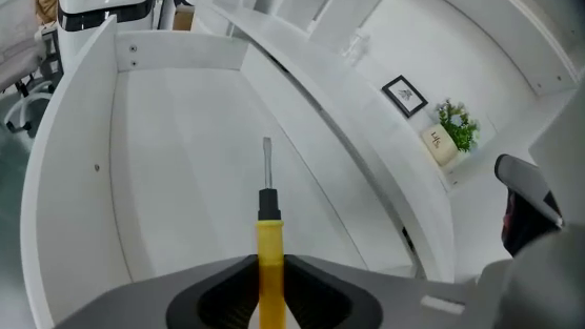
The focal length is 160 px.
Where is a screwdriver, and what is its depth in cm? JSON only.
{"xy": [270, 228], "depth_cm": 10.8}
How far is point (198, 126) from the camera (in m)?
0.22
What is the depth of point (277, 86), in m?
0.28
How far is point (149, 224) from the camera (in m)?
0.14
